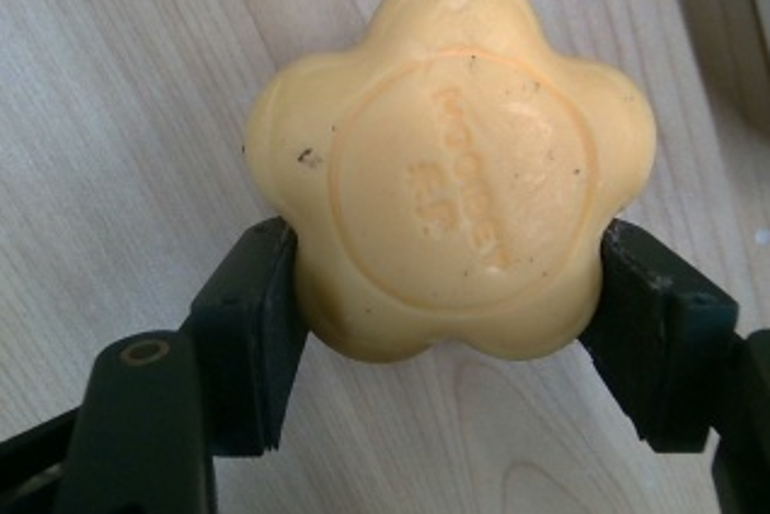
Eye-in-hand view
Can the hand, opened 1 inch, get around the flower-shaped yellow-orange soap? no
